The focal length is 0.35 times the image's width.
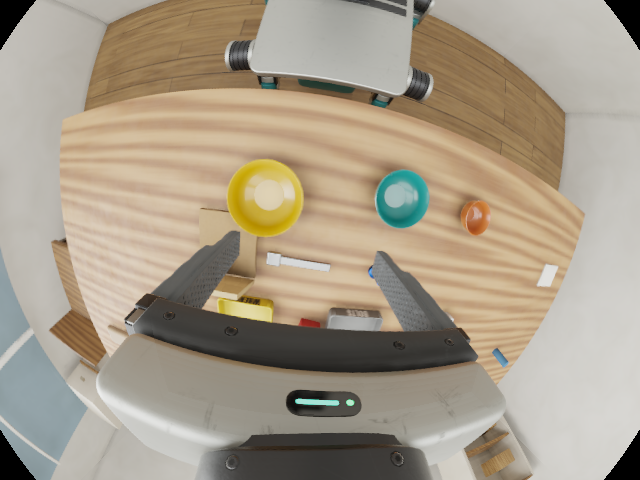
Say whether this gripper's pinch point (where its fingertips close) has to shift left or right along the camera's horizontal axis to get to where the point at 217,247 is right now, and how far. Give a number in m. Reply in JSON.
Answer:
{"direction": "left", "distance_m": 0.064}

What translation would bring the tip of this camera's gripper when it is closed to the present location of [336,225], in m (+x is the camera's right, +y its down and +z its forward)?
(0.044, -0.041, 0.239)

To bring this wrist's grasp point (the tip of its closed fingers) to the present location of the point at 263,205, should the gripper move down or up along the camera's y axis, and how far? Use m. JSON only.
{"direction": "up", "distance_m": 0.079}

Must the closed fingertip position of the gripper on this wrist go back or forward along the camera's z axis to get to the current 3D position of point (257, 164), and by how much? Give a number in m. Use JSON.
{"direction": "forward", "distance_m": 0.155}

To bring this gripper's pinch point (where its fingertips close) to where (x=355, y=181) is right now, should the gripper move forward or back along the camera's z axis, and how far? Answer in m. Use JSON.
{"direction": "forward", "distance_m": 0.211}

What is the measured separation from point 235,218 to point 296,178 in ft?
0.426

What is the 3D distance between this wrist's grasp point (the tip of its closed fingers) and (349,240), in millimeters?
261

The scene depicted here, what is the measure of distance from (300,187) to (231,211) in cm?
13.0

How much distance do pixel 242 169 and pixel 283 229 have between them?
128mm

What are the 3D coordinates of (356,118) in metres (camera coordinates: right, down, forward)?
(0.069, -0.229, 0.377)

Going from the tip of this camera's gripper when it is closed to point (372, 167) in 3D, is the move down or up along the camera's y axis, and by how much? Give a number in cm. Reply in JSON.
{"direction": "up", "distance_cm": 15.2}

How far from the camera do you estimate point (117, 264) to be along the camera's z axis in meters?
0.459

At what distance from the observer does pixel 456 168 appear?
0.412 m

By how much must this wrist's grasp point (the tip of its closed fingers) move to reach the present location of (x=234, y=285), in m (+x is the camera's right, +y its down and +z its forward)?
(-0.144, 0.070, 0.172)

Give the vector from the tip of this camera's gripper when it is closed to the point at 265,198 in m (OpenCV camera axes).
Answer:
(-0.093, -0.092, 0.208)

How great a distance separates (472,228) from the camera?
0.439 metres

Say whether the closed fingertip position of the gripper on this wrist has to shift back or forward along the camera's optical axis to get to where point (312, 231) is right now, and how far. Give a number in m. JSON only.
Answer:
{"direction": "forward", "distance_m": 0.242}

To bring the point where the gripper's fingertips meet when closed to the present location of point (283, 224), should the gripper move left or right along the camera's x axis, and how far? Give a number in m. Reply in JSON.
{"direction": "left", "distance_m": 0.056}

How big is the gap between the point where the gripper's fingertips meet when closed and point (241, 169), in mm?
229

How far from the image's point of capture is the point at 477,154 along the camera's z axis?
0.400 m
